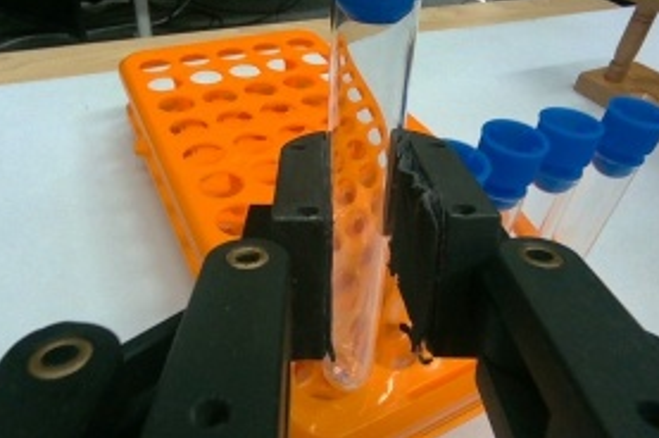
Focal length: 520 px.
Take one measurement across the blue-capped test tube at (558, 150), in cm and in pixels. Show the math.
Actual span ≈ 3.5 cm
Edge pixels: (528, 220), (577, 109)
Span in the image = sqrt((577 - 528)^2 + (220 - 109)^2) = 121 px
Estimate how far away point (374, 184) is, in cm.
8.4
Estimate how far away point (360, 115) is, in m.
0.08
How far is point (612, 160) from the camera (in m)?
0.15
